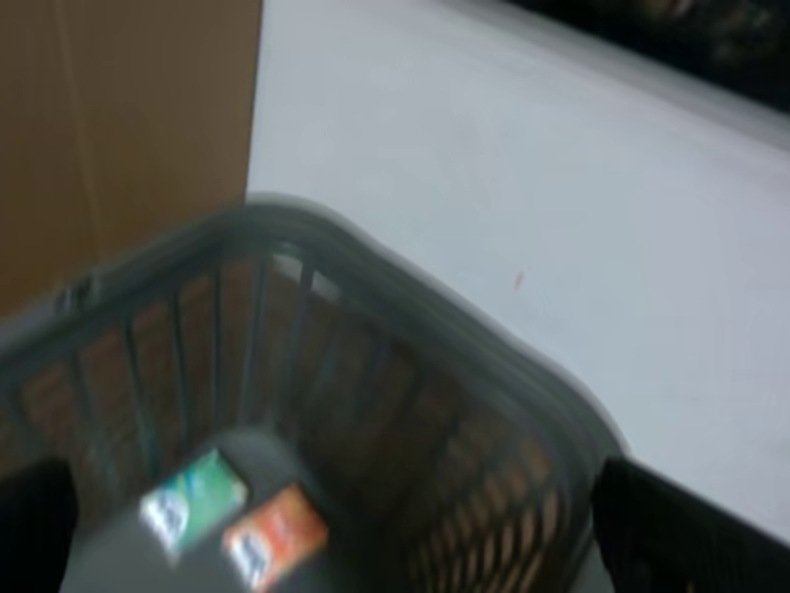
The arm's lateral step to align the jaws with the orange foil packet is 1.6 inches to the left.
For pointing at the orange foil packet, the required shift in the wrist image is down.
The fingertips would come level with the orange foil packet after a forward move of 9.3 inches.
